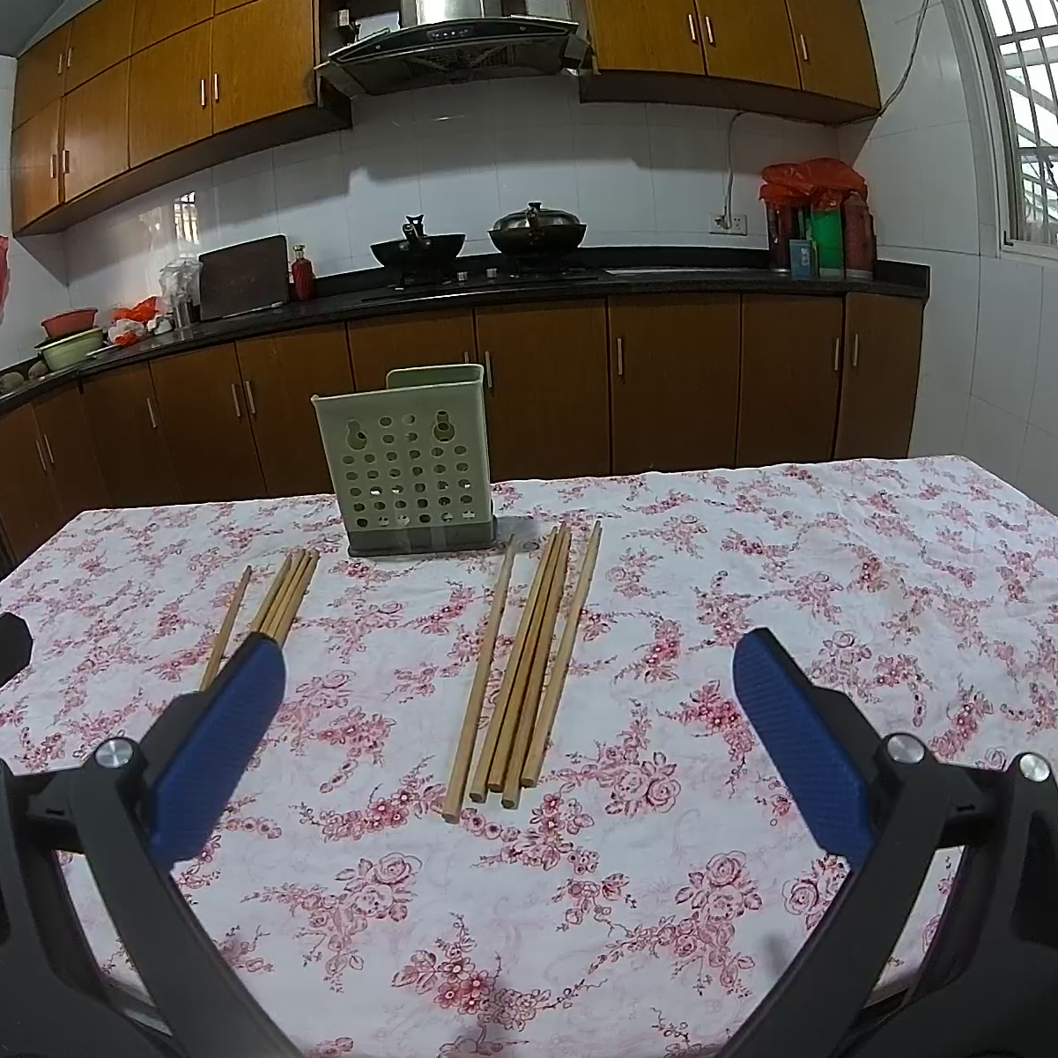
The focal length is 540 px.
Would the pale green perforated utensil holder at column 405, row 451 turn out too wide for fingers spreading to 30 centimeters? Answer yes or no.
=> No.
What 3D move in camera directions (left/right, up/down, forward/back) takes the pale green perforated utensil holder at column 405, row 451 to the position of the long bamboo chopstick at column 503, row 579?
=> 7.6 centimeters to the right, 9.7 centimeters down, 1.4 centimeters back.
